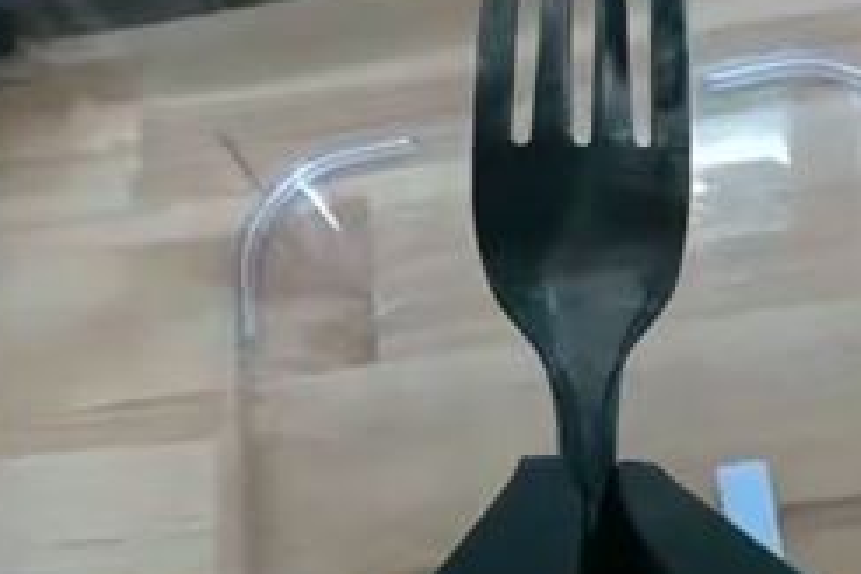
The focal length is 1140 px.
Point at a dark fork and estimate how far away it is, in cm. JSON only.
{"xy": [575, 201], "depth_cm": 11.1}
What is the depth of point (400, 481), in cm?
21.8
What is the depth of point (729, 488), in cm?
20.5
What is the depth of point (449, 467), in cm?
21.7
